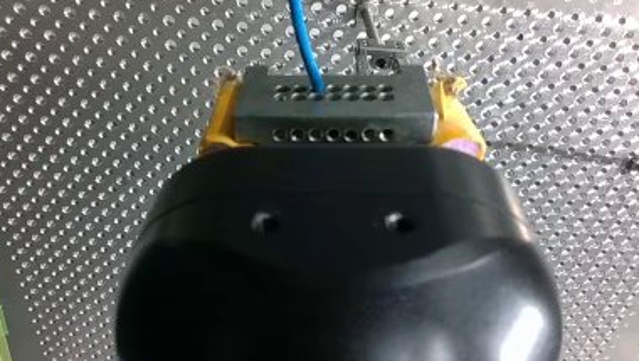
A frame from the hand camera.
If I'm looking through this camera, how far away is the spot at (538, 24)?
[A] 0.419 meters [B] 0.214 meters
[A] 0.419 meters
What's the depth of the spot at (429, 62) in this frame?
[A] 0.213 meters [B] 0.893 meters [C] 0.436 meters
[C] 0.436 meters
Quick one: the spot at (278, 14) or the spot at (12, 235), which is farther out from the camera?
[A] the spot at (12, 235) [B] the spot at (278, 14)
[A] the spot at (12, 235)
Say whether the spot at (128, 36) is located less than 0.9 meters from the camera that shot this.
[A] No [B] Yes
[B] Yes
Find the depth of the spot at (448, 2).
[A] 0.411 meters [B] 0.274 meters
[A] 0.411 meters
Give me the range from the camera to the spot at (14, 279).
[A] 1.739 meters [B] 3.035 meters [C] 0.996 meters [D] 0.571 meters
[D] 0.571 meters
